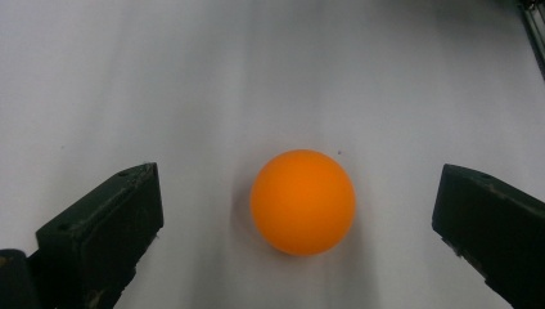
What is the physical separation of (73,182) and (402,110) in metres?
0.17

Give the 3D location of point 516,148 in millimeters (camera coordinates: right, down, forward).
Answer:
(126, -3, 143)

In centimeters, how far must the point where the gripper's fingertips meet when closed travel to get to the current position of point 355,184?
3.7

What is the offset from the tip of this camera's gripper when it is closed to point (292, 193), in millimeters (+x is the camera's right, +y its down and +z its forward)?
(-3, 6, -17)

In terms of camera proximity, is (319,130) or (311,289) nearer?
(311,289)

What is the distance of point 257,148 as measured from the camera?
0.14 meters

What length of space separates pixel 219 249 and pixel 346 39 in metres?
0.14

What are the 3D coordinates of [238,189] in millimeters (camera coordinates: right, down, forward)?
(-16, 17, 132)

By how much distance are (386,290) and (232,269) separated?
67 mm

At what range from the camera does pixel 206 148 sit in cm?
13.9

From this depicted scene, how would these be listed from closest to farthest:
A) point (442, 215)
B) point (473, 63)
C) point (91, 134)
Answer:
point (442, 215), point (91, 134), point (473, 63)

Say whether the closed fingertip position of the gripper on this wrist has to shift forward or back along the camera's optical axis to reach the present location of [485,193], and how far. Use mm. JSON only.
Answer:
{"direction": "back", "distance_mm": 44}

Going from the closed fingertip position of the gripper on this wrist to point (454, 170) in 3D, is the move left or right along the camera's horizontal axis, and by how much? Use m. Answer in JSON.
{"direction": "right", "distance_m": 0.043}

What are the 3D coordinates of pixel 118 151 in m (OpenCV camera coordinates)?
(-0.076, -0.002, 0.137)

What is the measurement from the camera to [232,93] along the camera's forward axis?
15.0 cm

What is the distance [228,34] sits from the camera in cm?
16.3

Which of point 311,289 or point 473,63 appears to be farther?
point 473,63

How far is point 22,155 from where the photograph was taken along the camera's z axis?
13.5 centimetres

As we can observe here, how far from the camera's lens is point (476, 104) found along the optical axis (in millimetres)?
151

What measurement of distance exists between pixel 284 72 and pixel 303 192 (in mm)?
83

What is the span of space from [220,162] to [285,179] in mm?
49

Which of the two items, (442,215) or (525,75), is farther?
(525,75)

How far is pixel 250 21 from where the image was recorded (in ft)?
0.55

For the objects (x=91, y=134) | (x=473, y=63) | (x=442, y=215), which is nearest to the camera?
(x=442, y=215)

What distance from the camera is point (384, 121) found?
0.479 feet

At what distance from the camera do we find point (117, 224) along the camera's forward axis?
6.2 centimetres

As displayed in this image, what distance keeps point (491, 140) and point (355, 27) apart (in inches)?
3.83
